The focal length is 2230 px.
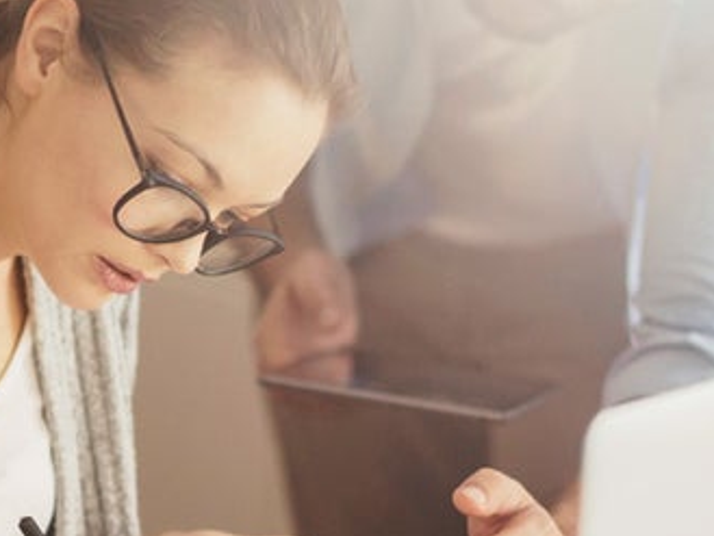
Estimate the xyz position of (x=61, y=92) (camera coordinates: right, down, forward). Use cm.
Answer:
(-17, -10, 129)

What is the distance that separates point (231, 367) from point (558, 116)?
464mm

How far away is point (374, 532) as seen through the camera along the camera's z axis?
2.19 metres

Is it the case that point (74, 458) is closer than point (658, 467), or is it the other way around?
point (658, 467)

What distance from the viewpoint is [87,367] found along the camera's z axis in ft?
5.02

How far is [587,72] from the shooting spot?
75.8 inches

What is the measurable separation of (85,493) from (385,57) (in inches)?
25.7

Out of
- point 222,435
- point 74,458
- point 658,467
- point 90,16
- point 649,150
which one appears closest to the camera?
point 658,467

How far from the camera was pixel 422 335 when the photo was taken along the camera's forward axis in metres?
2.05

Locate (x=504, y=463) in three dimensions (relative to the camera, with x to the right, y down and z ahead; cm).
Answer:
(13, 17, 197)

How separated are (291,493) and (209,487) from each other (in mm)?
86

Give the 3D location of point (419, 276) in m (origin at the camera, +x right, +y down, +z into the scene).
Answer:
(0.06, 0.01, 2.07)

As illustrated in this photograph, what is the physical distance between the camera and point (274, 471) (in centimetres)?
234

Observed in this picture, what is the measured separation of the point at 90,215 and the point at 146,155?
0.06 m

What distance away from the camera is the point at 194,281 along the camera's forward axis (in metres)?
2.12

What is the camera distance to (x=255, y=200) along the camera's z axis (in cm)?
126

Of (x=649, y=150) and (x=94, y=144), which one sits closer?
(x=94, y=144)

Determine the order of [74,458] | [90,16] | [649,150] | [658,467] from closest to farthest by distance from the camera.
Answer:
[658,467]
[90,16]
[74,458]
[649,150]

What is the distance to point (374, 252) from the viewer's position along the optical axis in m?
2.08

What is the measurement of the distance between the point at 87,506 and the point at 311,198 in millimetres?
593

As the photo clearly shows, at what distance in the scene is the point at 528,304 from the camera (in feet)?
6.62

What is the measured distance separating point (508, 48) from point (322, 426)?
17.9 inches

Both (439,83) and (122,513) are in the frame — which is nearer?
(122,513)
